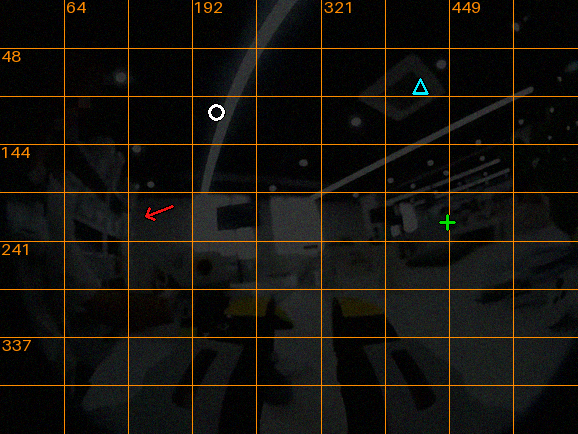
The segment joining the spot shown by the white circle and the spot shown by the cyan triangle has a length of 290 cm.
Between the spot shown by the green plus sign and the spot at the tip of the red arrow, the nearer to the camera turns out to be the spot shown by the green plus sign.
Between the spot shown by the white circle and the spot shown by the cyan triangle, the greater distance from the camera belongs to the spot shown by the white circle.
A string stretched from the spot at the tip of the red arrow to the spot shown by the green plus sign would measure 530 cm.
